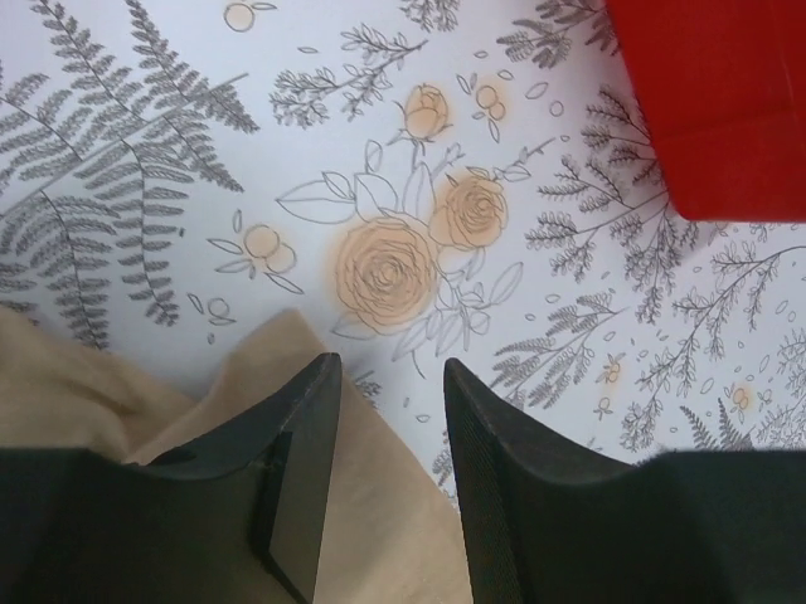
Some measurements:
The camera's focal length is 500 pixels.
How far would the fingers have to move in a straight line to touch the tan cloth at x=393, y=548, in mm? ~79 millimeters
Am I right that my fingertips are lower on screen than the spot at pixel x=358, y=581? no
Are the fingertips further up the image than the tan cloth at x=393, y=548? yes
